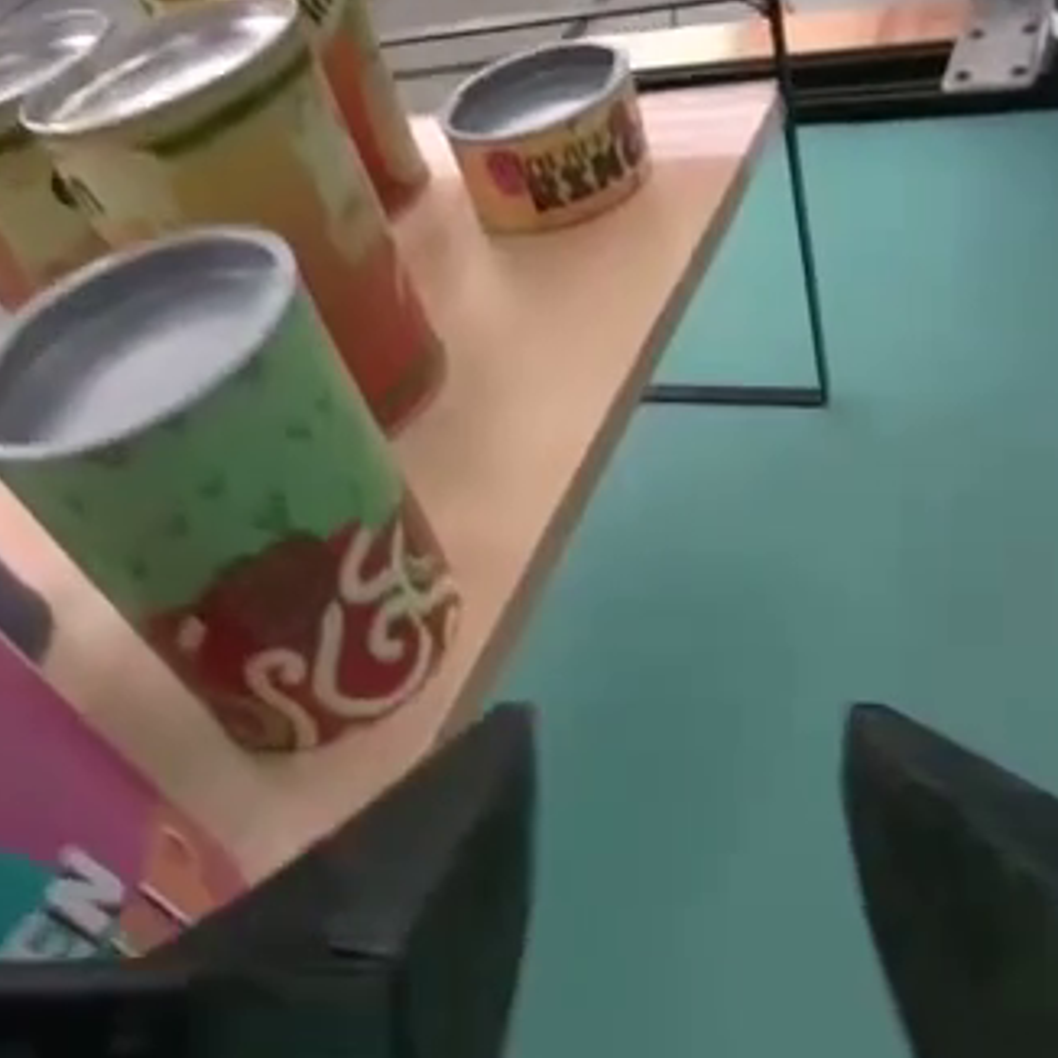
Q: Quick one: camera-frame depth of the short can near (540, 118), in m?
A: 0.337 m
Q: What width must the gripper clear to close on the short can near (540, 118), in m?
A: 0.057 m
